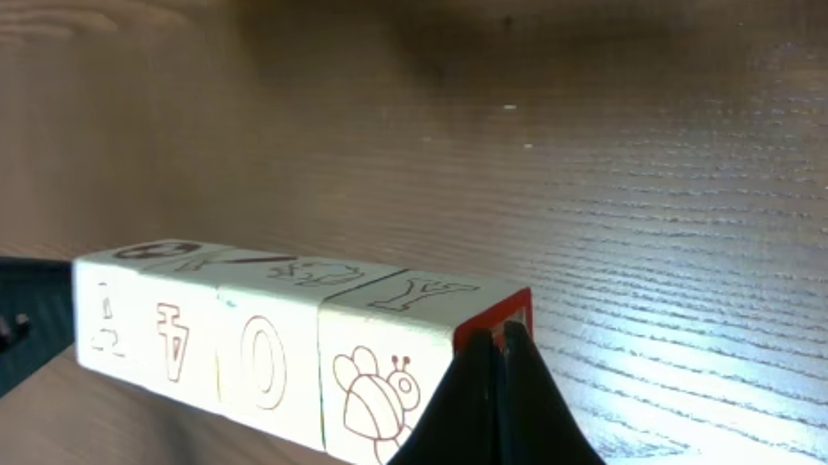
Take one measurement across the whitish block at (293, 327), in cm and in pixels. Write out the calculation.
Real size ≈ 3.6 cm
Edge pixels: (256, 426), (319, 259)
Size in pixels = sqrt((319 - 256)^2 + (426 - 259)^2) = 178 px
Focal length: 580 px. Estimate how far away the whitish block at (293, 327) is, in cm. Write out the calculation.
Depth = focal length * real size / size in pixels = 580 * 3.6 / 178 = 11.7 cm
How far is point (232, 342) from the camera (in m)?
0.118
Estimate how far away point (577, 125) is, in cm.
22.2
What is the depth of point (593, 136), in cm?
21.9
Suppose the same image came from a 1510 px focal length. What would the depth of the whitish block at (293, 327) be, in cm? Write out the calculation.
Depth = focal length * real size / size in pixels = 1510 * 3.6 / 178 = 30.5 cm
